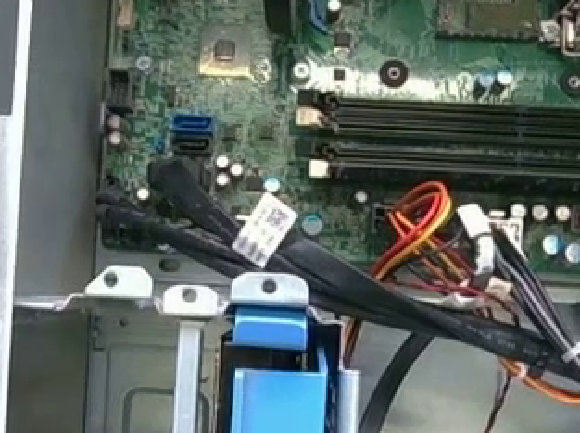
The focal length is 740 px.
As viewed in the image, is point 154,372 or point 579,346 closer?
point 579,346

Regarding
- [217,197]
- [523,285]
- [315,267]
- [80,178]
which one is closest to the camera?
[315,267]

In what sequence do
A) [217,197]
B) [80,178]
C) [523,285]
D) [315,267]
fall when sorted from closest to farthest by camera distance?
[315,267] → [523,285] → [80,178] → [217,197]

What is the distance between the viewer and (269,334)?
0.16 meters

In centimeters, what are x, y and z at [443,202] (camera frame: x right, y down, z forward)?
(5.0, -0.4, 24.5)

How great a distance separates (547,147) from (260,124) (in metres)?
0.12

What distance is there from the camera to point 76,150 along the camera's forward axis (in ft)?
0.88

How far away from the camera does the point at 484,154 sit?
11.84 inches

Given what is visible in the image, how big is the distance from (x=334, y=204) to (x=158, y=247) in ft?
0.25

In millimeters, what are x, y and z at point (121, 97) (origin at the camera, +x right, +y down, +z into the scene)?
(-70, -49, 305)

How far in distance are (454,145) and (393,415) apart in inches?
4.63

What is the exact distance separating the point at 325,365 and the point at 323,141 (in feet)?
0.50

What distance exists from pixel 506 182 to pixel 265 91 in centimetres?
10.4

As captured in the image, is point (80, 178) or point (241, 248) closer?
point (241, 248)

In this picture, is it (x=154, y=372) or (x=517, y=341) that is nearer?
(x=517, y=341)

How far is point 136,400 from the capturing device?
0.31 meters

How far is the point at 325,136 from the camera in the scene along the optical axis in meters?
0.31

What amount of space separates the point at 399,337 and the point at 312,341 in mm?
157

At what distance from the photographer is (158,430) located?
1.017ft

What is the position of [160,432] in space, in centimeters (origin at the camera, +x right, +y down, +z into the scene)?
(-5.6, 9.3, 31.0)

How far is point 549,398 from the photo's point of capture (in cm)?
31.6

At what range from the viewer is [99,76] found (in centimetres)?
30.1

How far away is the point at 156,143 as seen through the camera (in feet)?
1.01
